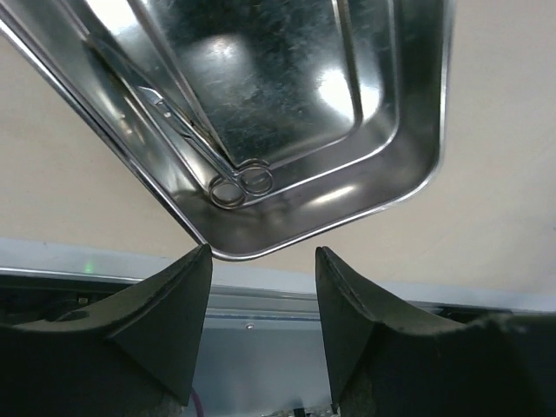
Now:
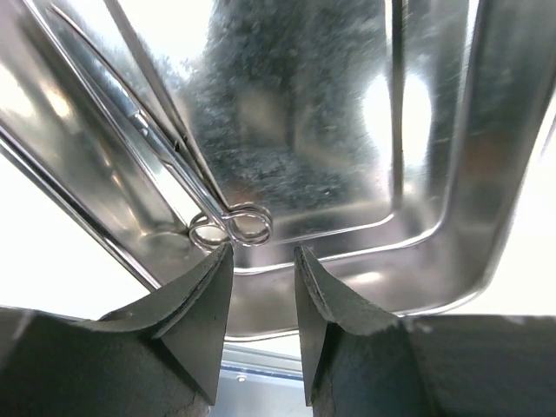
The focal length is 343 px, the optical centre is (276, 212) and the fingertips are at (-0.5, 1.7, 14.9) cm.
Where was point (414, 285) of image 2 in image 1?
[386, 184]
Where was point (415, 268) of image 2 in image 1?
[384, 170]
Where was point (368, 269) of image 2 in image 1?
[347, 180]
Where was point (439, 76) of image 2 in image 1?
out of view
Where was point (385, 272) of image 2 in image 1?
[360, 179]
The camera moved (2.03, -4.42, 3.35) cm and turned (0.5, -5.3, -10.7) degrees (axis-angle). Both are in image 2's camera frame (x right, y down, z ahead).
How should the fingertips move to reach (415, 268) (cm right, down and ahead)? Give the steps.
Match in image 1: (384, 170)
Lens distortion: small
Without the rotation = (384, 170) rotated by (-0.5, 5.3, 10.7) degrees = (426, 196)
Parallax in y = 196 - 268 = -72 px
Pixels from centre = 196 - 212 = -16 px
Depth = (focal length * move down - pixels from centre * move ahead) / parallax = (343 * (-4.42) - (-16) * 3.35) / (-72) = (-1516.06 - (-53.6)) / (-72) = -1462.46 / (-72) = 20.3 cm
Right of the camera = (x - centre x) * depth / focal length = (415 - 276) * 20.3 / 343 = 8.2 cm
Down from the camera = (y - centre y) * depth / focal length = (268 - 212) * 20.3 / 343 = 3.3 cm
Offset = (right, down, depth) - fingertips = (8.2, 3.3, 20.3) - (-0.5, 1.7, 14.9) = (8.7, 1.6, 5.4) cm
Between the fingers? no
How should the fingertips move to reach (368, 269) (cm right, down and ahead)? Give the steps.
Match in image 1: (347, 180)
Lens distortion: small
Without the rotation = (347, 180) rotated by (-0.5, 5.3, 10.7) degrees = (385, 199)
Parallax in y = 199 - 269 = -70 px
Pixels from centre = 199 - 212 = -13 px
Depth = (focal length * move down - pixels from centre * move ahead) / parallax = (343 * (-4.42) - (-13) * 3.35) / (-70) = (-1516.06 - (-43.55)) / (-70) = -1472.51 / (-70) = 21.0 cm
Right of the camera = (x - centre x) * depth / focal length = (368 - 276) * 21.0 / 343 = 5.6 cm
Down from the camera = (y - centre y) * depth / focal length = (269 - 212) * 21.0 / 343 = 3.5 cm
Offset = (right, down, depth) - fingertips = (5.6, 3.5, 21.0) - (-0.5, 1.7, 14.9) = (6.1, 1.8, 6.1) cm
Between the fingers? no
